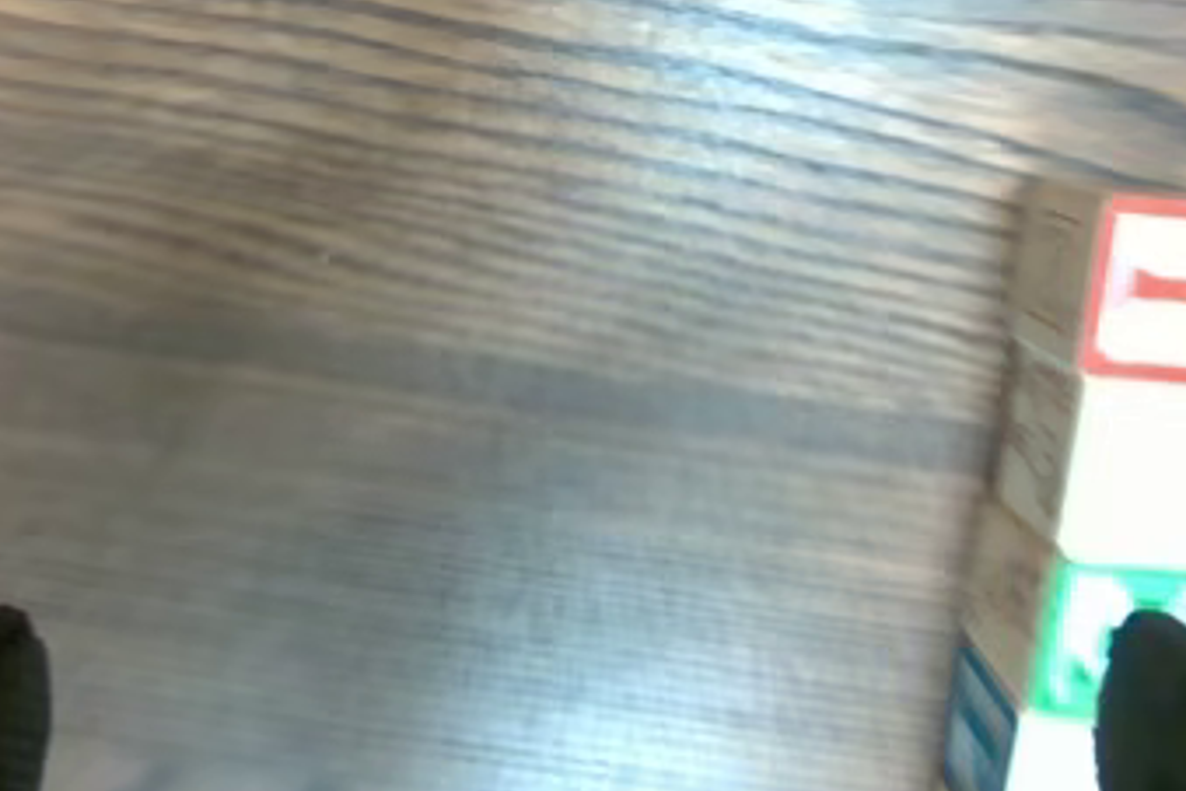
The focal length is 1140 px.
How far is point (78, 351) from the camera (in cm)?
20.8
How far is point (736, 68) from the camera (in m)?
0.202
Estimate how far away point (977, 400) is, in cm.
21.4
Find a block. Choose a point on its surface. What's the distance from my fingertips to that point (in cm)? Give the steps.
Where the fingertips would meet: pixel (545, 674), depth ~ 9.5 cm
Block: pixel (1149, 271), depth ~ 17.9 cm
Forward = object depth - fingertip depth = 17.9 - 9.5 = 8.4 cm
Right of the fingertips ~ 9.4 cm
Down from the fingertips ~ -3.4 cm
Distance = sqrt(forward**2 + right**2 + down**2) = sqrt(8.4**2 + 9.4**2 + (-3.4)**2) = 13.1 cm
